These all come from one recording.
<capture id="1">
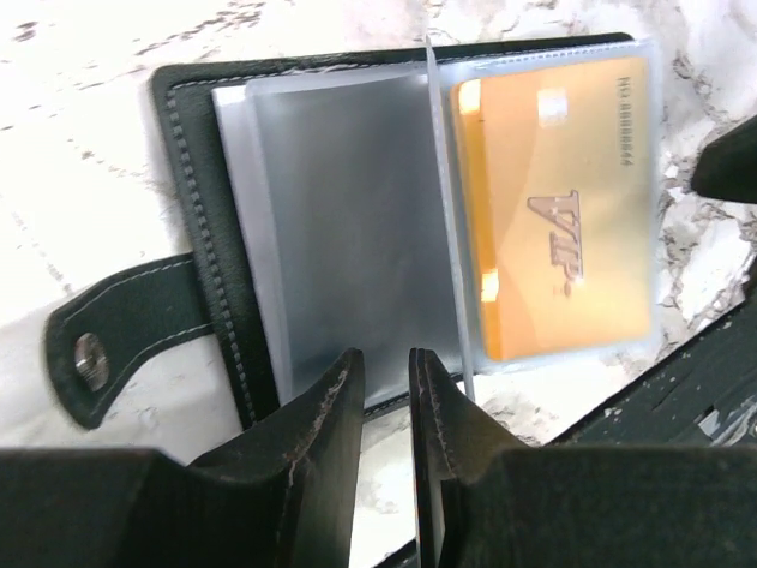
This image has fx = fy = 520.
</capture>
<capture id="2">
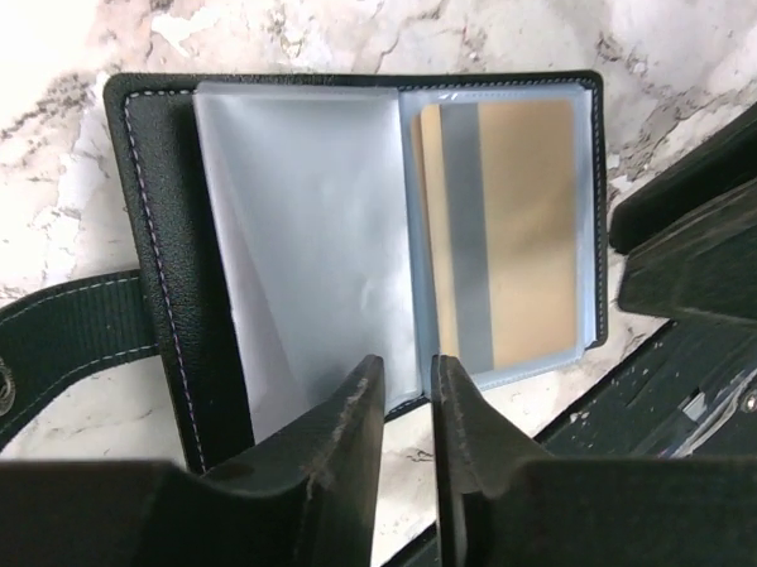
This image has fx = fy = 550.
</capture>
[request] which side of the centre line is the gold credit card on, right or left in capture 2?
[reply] right
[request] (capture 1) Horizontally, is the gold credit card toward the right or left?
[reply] right
